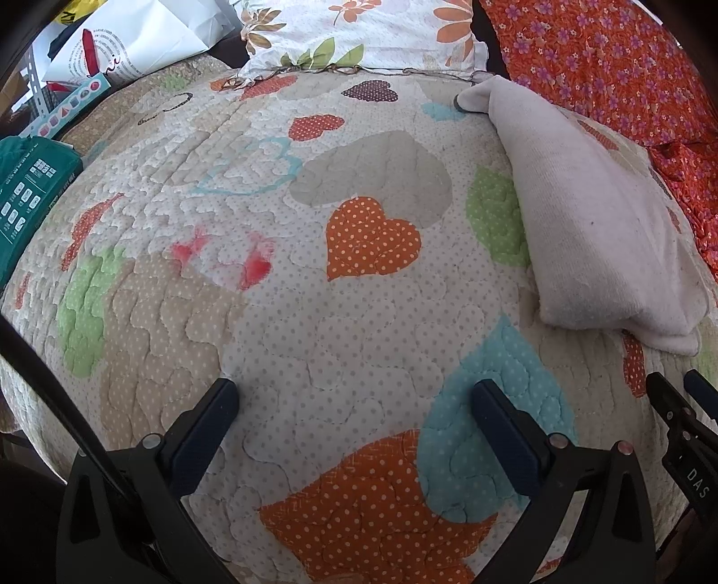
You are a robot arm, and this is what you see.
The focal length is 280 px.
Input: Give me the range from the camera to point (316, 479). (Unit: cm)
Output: Somewhere near 9.2cm.
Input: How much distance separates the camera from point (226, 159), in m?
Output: The depth is 0.209m.
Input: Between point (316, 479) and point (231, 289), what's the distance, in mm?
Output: 98mm or so.
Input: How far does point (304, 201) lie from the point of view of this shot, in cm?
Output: 17.0cm.
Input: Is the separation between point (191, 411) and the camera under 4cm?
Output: nope
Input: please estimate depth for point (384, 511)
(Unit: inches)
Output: I'd estimate 3.3in.
